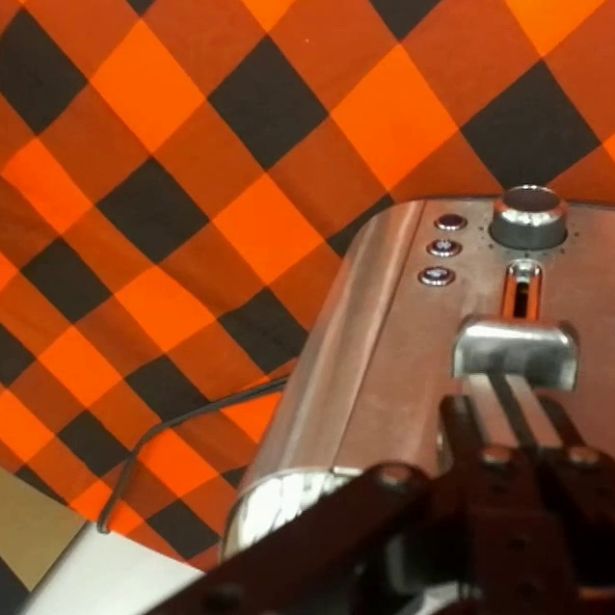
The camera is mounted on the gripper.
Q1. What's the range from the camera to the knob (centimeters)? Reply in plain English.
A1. 24cm from the camera.

